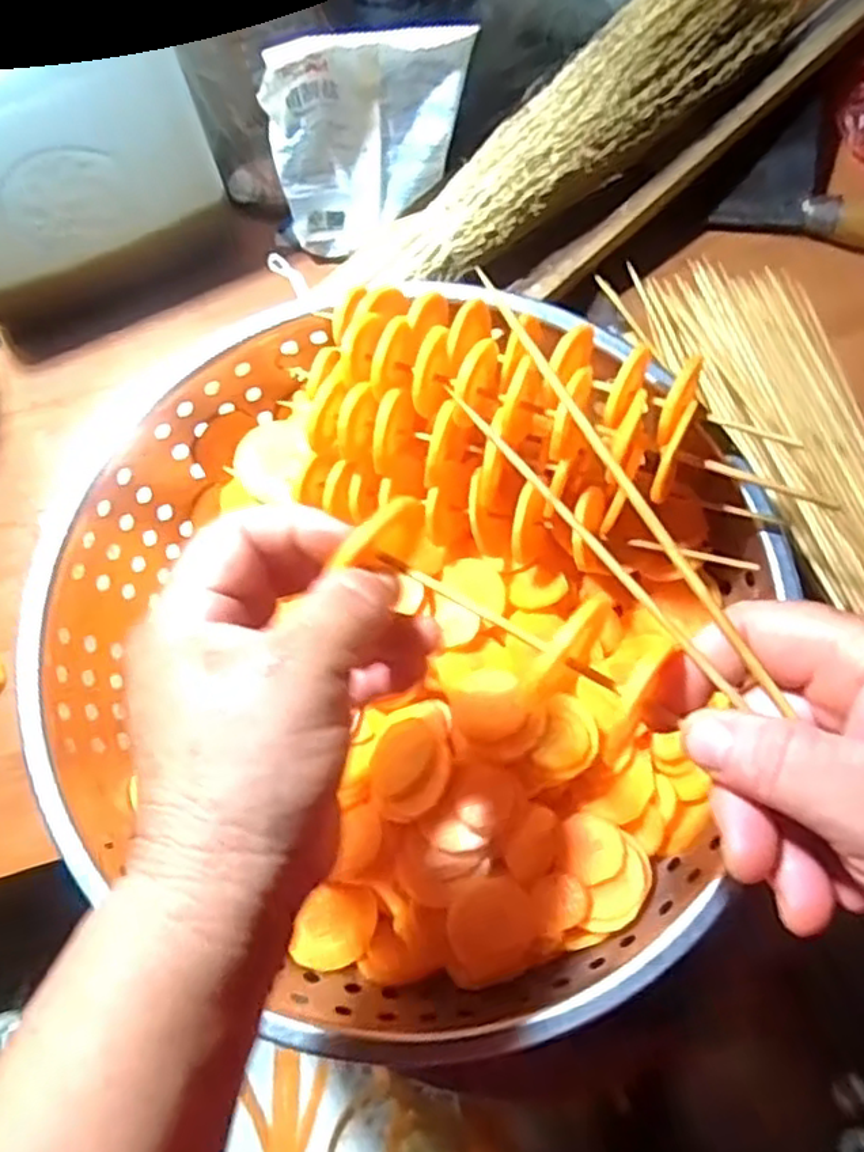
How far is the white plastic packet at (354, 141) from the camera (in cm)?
45.2
